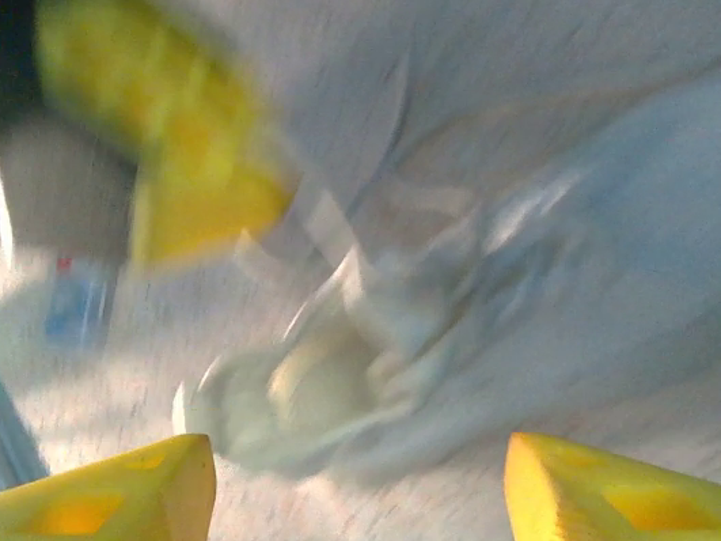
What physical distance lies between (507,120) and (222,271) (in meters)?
0.165

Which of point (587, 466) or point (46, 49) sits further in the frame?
point (46, 49)

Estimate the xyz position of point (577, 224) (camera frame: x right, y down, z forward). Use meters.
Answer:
(0.077, -0.016, 0.190)

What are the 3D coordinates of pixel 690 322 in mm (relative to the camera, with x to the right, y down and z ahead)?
(118, 19, 191)

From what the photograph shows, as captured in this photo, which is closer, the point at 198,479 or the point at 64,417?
the point at 198,479

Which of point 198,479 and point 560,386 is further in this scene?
point 560,386

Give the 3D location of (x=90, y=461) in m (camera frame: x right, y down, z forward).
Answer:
(-0.153, 0.108, 0.297)

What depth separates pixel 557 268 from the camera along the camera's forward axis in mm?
190

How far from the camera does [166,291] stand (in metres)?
0.301

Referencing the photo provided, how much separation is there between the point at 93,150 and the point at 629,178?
0.181 m

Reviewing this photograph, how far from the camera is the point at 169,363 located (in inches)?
11.40

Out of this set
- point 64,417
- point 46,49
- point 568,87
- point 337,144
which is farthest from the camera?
point 64,417

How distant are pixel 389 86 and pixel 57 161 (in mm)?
199

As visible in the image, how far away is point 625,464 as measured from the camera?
0.256 feet

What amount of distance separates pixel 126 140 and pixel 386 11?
0.725 ft

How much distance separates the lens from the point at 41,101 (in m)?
0.095

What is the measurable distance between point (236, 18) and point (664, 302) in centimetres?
28.4

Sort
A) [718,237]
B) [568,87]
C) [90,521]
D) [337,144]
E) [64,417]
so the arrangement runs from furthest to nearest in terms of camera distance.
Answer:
[64,417] > [337,144] > [568,87] > [718,237] > [90,521]

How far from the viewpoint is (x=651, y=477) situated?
0.073m

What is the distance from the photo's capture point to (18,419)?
32.6 centimetres

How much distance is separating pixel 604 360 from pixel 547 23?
157 millimetres

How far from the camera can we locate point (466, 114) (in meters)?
0.253

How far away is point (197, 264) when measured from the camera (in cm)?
29.7
